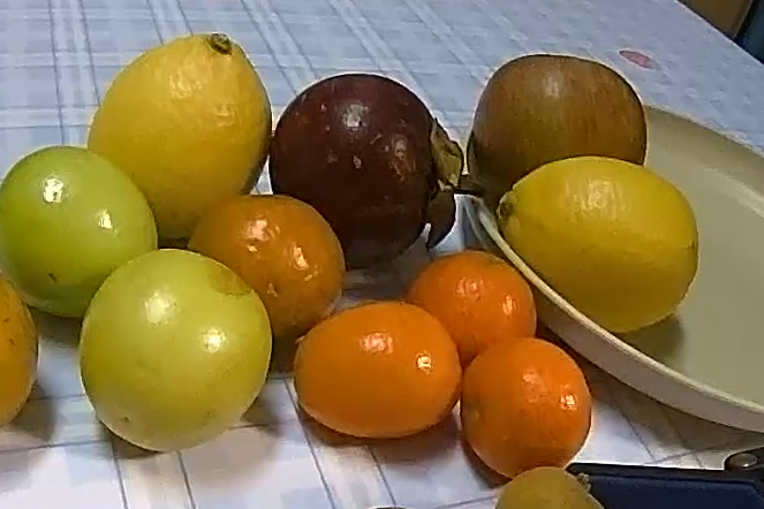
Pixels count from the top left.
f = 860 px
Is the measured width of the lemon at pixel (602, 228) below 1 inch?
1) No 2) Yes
1

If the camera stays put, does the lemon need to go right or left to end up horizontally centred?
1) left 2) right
1

